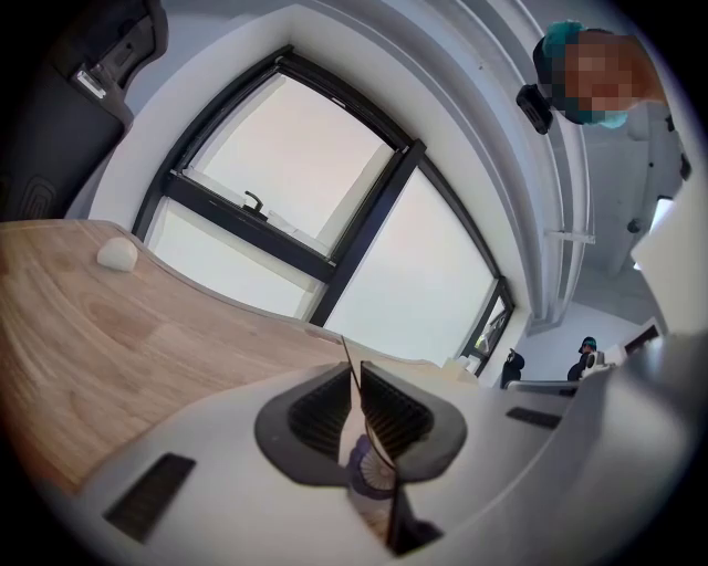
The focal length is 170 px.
Find the depth of pixel (465, 179).
A) 51 inches B) 19 inches C) 31 inches D) 12 inches
Answer: C
Is the separation between pixel (405, 163) and the camera under 41 inches?
A) No B) Yes
Answer: B
Which of pixel (396, 322) and pixel (231, 326) is at the greater distance from the camera?
A) pixel (231, 326) B) pixel (396, 322)
Answer: B
Tell me the distance from the viewpoint to pixel (347, 161).
A) 14 inches B) 7 inches C) 27 inches
Answer: C
Of pixel (502, 247) and pixel (331, 174), which lies nearer to the camera?
A) pixel (502, 247) B) pixel (331, 174)
Answer: B
